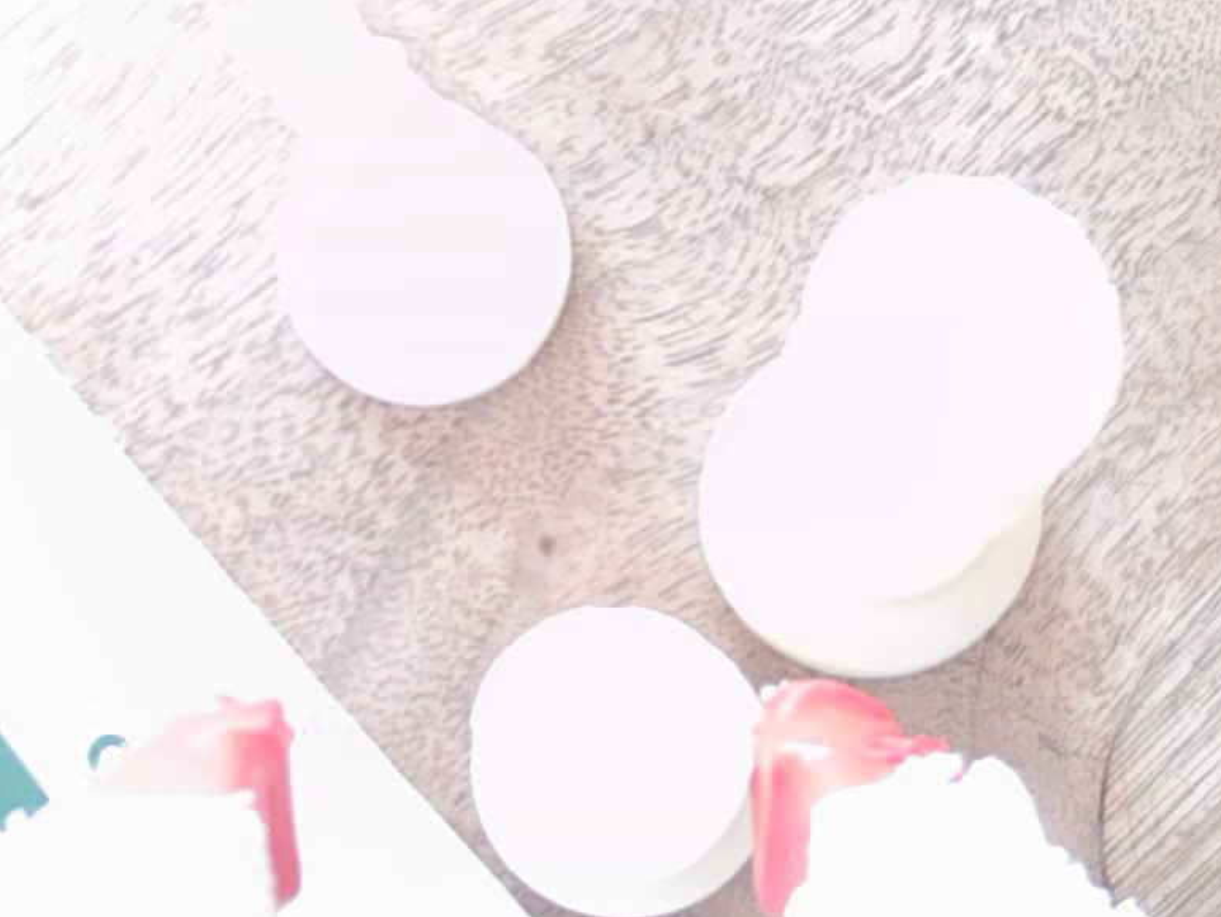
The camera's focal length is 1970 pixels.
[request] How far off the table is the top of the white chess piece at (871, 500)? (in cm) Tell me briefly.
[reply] Its top is 5.1 cm up.
